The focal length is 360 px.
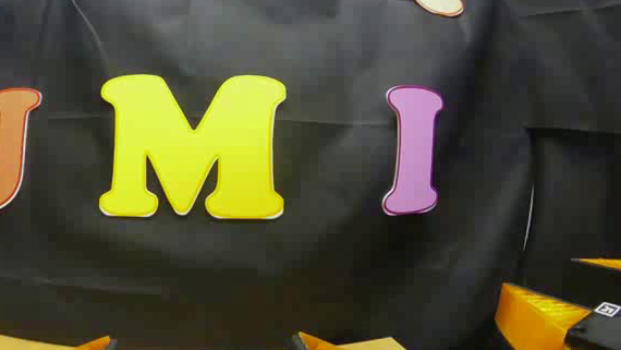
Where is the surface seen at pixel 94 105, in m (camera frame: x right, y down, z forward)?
(-0.368, -0.147, 0.505)

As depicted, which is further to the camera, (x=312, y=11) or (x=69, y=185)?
(x=312, y=11)

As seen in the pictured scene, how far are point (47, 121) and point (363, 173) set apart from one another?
1.971 feet

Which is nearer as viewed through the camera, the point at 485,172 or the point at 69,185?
the point at 69,185

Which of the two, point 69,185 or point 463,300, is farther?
point 463,300

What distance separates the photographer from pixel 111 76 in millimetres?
514

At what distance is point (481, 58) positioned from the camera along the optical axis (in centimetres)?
77.8

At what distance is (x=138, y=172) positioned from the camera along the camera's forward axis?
530mm

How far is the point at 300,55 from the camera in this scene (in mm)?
629

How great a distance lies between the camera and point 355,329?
2.245 ft

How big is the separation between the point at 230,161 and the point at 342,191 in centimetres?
21.9

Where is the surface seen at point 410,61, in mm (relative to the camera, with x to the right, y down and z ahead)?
(234, -278, 710)

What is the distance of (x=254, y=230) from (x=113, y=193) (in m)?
0.260

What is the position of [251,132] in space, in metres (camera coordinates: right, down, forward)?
(-0.102, -0.085, 0.594)

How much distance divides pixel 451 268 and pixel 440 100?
1.390 feet

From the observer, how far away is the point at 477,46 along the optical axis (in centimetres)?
77.4

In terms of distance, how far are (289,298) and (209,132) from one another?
1.267ft

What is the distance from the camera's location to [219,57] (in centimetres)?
57.7

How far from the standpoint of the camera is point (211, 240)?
0.574 meters

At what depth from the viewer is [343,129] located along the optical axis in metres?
0.651

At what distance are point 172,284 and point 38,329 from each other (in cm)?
32.5
